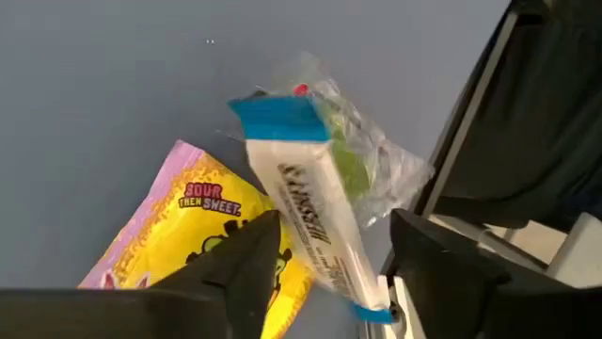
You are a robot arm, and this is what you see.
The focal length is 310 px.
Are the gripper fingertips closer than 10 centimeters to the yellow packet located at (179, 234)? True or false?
True
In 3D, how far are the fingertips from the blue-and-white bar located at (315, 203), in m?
0.027
